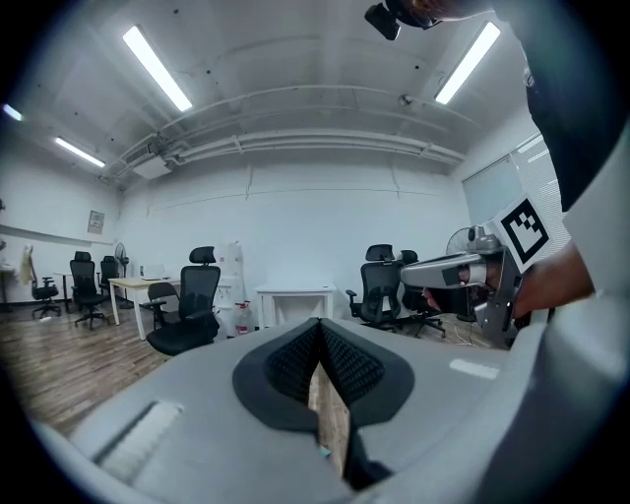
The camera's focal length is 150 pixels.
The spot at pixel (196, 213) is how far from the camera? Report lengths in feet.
6.9

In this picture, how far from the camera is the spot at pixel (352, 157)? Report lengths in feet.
7.4

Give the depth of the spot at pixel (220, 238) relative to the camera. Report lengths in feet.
6.8

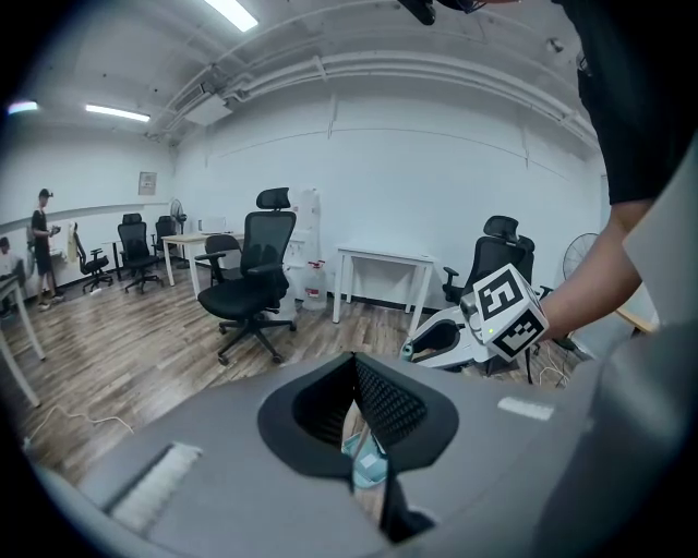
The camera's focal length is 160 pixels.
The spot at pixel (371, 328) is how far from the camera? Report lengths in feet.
5.2

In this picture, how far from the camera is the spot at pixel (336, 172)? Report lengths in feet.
5.7

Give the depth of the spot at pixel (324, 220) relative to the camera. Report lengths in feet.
6.3

